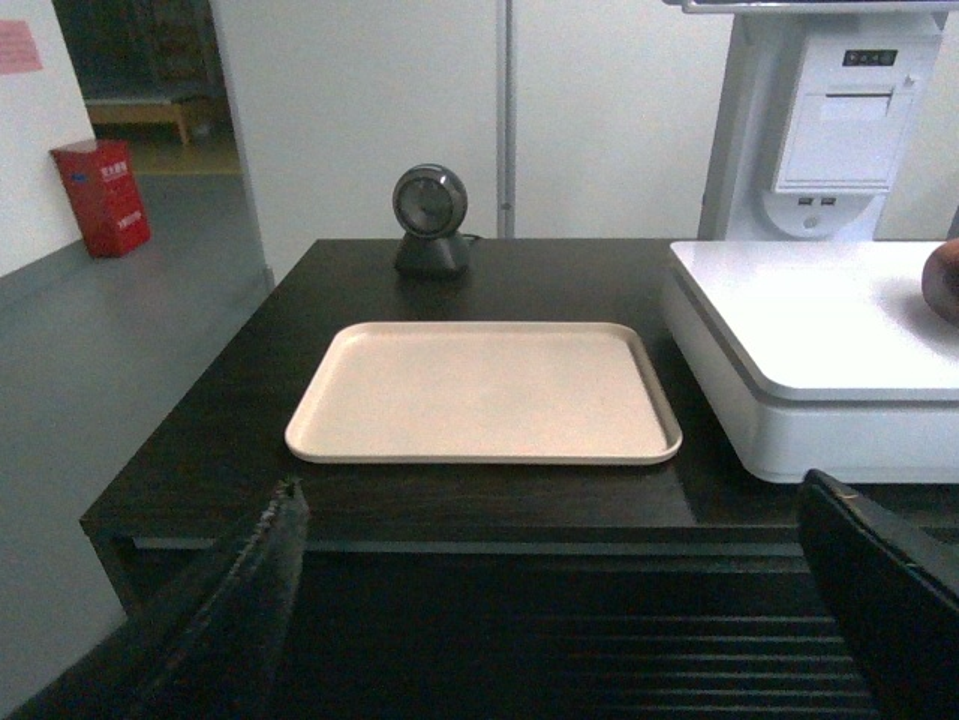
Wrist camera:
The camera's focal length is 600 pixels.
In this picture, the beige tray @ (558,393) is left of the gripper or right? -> right
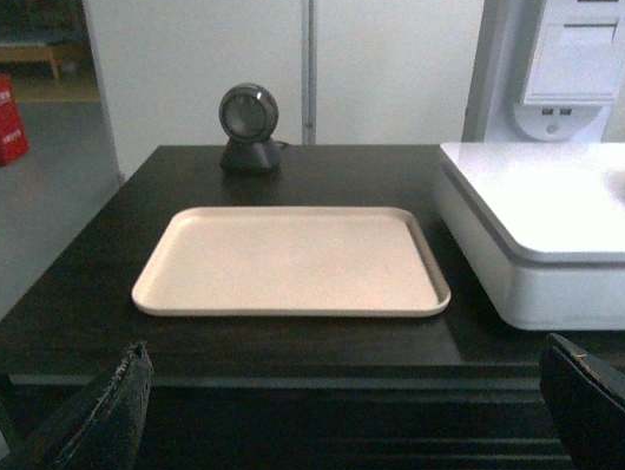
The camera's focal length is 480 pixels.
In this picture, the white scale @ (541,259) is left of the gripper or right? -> right
